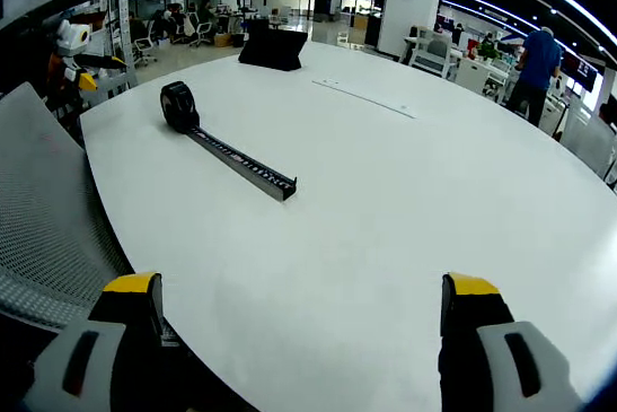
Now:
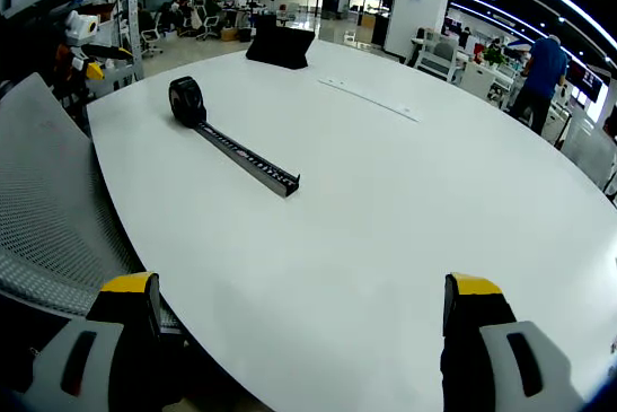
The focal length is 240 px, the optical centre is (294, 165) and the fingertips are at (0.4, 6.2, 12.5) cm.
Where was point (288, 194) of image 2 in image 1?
[285, 197]
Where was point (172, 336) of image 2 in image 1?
[170, 348]
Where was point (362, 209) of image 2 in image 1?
[363, 209]
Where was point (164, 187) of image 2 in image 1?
[157, 196]
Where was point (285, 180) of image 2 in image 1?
[282, 183]
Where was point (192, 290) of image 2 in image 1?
[189, 301]
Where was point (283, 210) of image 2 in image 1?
[281, 213]
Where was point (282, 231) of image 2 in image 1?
[280, 236]
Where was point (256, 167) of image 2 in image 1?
[251, 171]
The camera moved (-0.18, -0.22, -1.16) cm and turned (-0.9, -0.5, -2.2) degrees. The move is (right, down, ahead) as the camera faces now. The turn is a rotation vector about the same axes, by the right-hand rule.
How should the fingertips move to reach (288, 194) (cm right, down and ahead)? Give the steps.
Same point in image 1: (285, 197)
Lens distortion: small
Without the rotation = (285, 197) rotated by (0.9, 0.5, 2.2) degrees = (286, 193)
Parallax in x = 286 - 288 = -2 px, too small to triangulate
Estimated depth: about 31.1 cm
Right of the camera = (x - centre x) * depth / focal length = (288 - 294) * 31.1 / 240 = -0.8 cm
Down from the camera = (y - centre y) * depth / focal length = (194 - 165) * 31.1 / 240 = 3.8 cm
Offset = (right, down, depth) - fingertips = (-0.8, 3.8, 31.1) - (0.4, 6.2, 12.5) = (-1.2, -2.4, 18.6) cm
Would the fingertips close on that exact spot? no
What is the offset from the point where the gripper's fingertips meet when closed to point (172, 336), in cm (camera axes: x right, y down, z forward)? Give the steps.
Same point in image 1: (170, 348)
Lens distortion: too large to triangulate
Estimated depth: about 15.9 cm
Right of the camera: about -11.4 cm
Down from the camera: about 16.0 cm
Offset = (right, down, depth) - fingertips = (-11.4, 16.0, 15.9) - (0.4, 6.2, 12.5) = (-11.8, 9.8, 3.4) cm
Would the fingertips close on that exact spot? no
